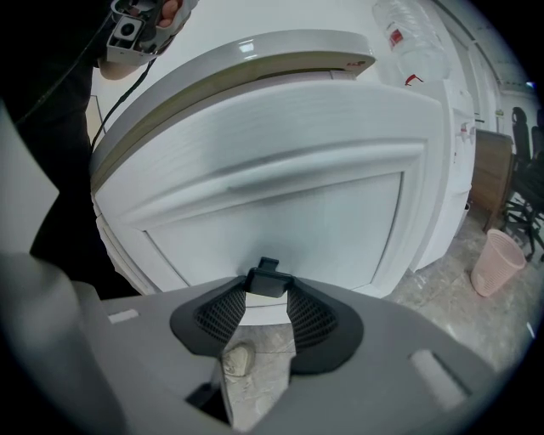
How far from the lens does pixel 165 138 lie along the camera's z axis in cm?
14.3

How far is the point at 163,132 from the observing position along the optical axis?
13.9 centimetres
